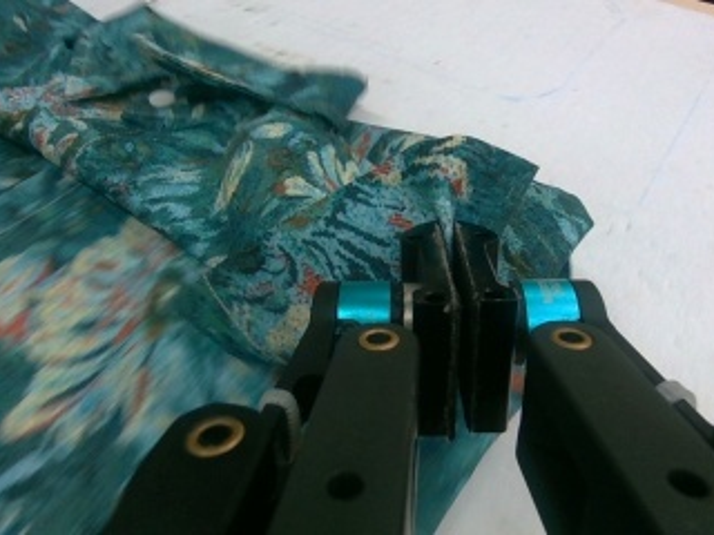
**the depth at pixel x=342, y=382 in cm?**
6.5cm

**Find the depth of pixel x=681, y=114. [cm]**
26.2cm

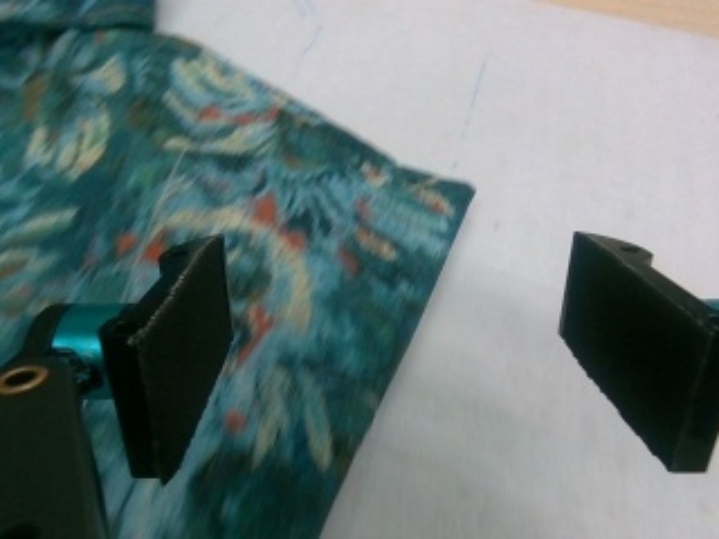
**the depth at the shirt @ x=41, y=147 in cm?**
17.3cm

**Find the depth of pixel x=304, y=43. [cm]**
20.3cm

